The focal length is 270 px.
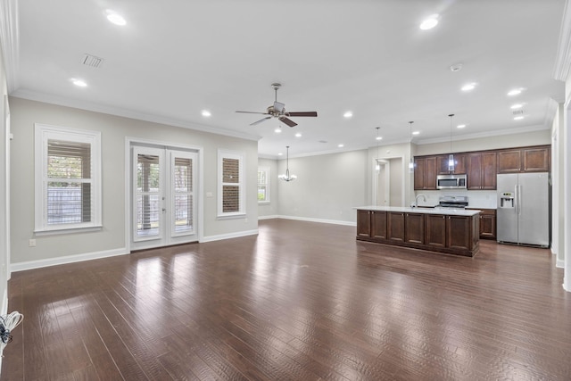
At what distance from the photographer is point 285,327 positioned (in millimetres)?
2568

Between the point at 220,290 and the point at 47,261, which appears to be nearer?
the point at 220,290

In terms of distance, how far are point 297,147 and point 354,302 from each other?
306 inches

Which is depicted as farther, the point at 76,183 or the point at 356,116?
the point at 356,116

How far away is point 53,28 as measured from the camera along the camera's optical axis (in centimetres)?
272

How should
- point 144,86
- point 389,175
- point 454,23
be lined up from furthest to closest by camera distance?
point 389,175, point 144,86, point 454,23

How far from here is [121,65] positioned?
3.52 metres

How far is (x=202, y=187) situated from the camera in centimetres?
666

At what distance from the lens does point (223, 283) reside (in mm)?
3779

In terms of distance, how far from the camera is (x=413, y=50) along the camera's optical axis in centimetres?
310

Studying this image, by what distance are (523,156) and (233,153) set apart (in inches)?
293

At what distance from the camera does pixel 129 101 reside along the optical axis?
16.1 ft

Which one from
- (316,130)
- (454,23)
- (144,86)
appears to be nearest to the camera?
(454,23)

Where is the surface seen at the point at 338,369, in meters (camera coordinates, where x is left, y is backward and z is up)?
(-0.39, -1.95, -1.30)

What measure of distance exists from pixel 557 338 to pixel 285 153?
9.87 meters

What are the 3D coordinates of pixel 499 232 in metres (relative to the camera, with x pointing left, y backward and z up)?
(-5.22, -6.54, -1.03)

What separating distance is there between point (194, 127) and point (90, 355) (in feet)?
17.3

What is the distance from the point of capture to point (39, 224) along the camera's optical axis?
14.7 feet

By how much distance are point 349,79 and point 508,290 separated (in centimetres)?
356

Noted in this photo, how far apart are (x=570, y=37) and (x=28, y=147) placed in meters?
7.34

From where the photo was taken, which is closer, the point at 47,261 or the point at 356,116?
the point at 47,261

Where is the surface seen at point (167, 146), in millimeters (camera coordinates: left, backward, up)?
(2709, -6133, 1002)

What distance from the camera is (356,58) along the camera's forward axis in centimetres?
329
